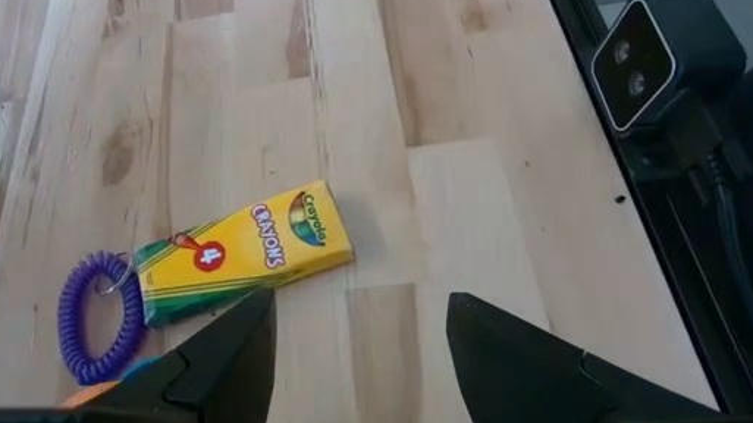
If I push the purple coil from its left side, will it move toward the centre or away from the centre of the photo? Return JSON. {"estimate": "toward the centre"}
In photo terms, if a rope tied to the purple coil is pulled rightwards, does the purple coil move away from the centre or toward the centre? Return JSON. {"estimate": "toward the centre"}
